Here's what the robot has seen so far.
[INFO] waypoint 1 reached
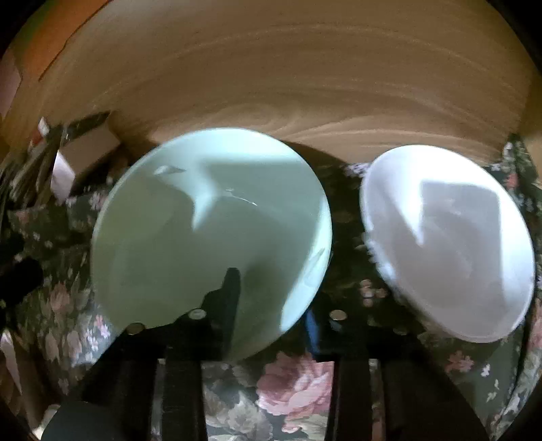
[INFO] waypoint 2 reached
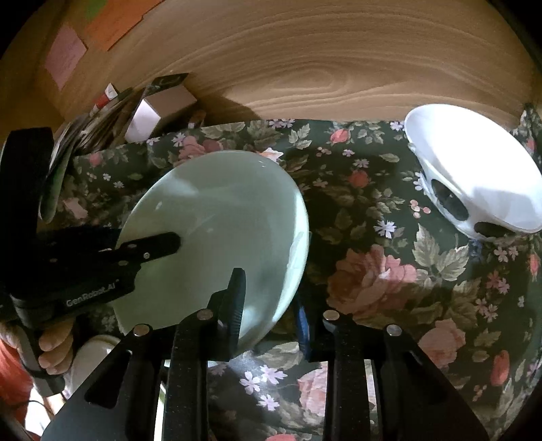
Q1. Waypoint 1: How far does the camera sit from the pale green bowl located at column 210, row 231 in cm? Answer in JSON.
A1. {"answer_cm": 15.4}

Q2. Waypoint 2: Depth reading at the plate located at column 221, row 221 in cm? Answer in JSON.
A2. {"answer_cm": 16.8}

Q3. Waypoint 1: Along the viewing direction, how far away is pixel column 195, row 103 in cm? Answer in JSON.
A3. {"answer_cm": 14.4}

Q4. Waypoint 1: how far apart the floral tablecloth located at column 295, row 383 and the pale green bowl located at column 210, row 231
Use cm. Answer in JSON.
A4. {"answer_cm": 11.9}

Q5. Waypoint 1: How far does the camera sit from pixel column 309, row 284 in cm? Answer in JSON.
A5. {"answer_cm": 8.6}

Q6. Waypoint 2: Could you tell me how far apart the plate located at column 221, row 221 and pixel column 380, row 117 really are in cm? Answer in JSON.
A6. {"answer_cm": 19.5}

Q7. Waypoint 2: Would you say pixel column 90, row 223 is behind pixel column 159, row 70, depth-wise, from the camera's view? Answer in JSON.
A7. {"answer": true}

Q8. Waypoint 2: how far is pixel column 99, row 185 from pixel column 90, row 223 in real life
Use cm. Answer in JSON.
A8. {"answer_cm": 13.2}

